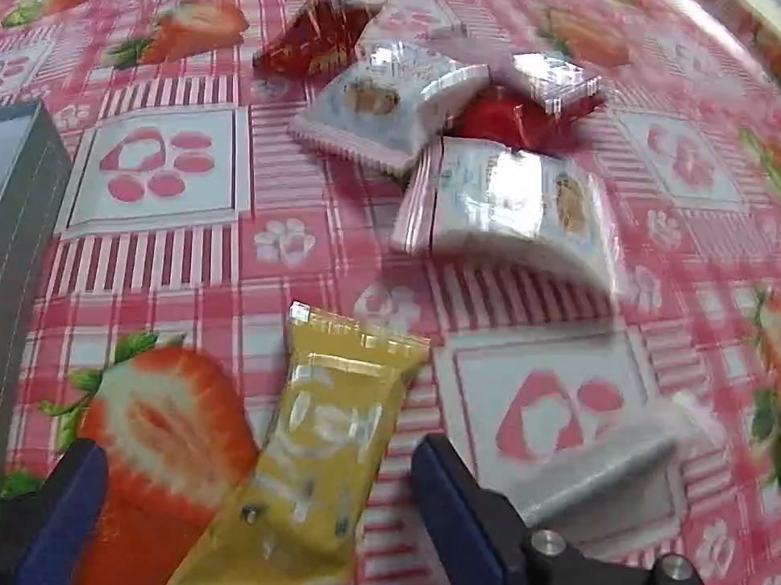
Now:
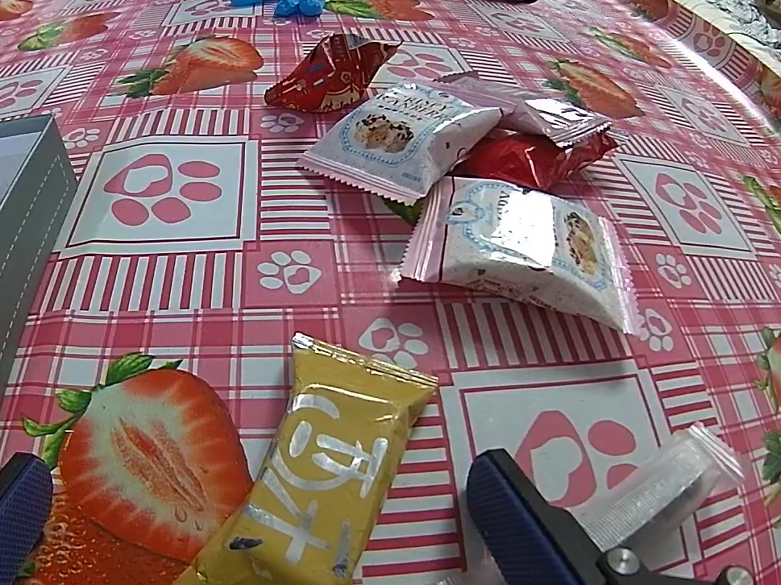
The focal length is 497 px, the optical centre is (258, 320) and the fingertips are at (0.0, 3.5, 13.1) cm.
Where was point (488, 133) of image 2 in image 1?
[475, 93]
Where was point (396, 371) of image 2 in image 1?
[390, 335]
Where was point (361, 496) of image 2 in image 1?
[358, 460]
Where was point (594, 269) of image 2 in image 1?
[583, 229]
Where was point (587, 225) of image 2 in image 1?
[576, 183]
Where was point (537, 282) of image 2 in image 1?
[525, 247]
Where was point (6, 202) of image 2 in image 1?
[10, 193]
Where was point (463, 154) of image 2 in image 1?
[451, 116]
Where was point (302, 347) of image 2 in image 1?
[299, 317]
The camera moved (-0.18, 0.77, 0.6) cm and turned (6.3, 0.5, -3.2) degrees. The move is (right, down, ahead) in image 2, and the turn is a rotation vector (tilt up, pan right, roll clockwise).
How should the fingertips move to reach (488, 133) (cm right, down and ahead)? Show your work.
Same point in image 1: (475, 93)
Lens distortion: too large to triangulate
Depth by eye ≈ 17.4 cm
Right of the camera ≈ 9.2 cm
Down from the camera ≈ -7.5 cm
Offset = (right, down, depth) − fingertips = (9.2, -7.5, 17.4) − (0.0, 3.5, 13.1) = (9.2, -11.0, 4.3) cm
If I closed now, would that point be between the fingertips? no
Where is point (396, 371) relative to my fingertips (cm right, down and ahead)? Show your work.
Same point in image 1: (390, 335)
Lens distortion: small
Without the rotation = (390, 335) rotated by (-6.3, -0.5, 3.2) degrees = (384, 397)
Shift in y = 397 − 371 = 26 px
Pixels from centre = 397 − 320 = 77 px
Depth = (focal length × move down − pixels from centre × move ahead) ÷ shift = (497 × 0.77 − 77 × 0.6) ÷ 26 = (382.69 − 46.2) ÷ 26 = 336.49 ÷ 26 = 12.9 cm
Right of the camera = (x − centre x) × depth ÷ focal length = (396 − 258) × 12.9 ÷ 497 = 3.6 cm
Down from the camera = (y − centre y) × depth ÷ focal length = (371 − 320) × 12.9 ÷ 497 = 1.3 cm
Offset = (right, down, depth) − fingertips = (3.6, 1.3, 12.9) − (0.0, 3.5, 13.1) = (3.6, -2.2, -0.2) cm
If I closed now, would that point be between the fingertips? no
